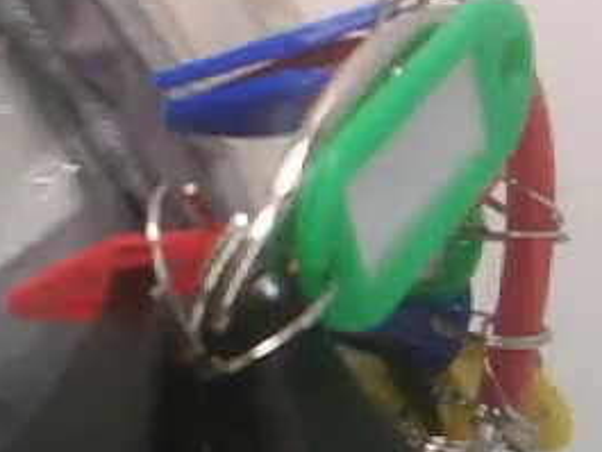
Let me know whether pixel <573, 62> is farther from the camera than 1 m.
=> nope
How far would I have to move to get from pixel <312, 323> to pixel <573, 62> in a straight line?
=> Approximately 0.503 m.
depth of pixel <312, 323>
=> Its depth is about 0.107 m.
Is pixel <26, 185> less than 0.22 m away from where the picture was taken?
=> nope
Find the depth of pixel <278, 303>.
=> It's 0.108 m away.
